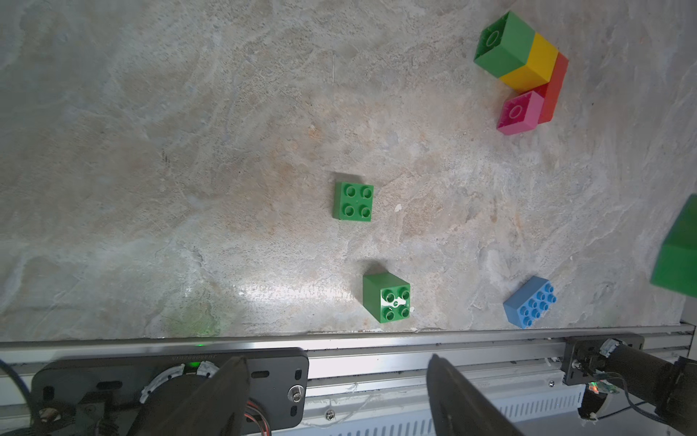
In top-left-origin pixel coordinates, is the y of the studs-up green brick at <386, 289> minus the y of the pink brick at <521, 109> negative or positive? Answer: Positive
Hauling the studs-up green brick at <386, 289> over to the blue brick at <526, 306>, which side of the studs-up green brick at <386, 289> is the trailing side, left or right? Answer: Left
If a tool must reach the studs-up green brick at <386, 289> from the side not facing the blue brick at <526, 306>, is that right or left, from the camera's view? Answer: Left
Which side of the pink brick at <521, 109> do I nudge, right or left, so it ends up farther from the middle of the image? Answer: Left
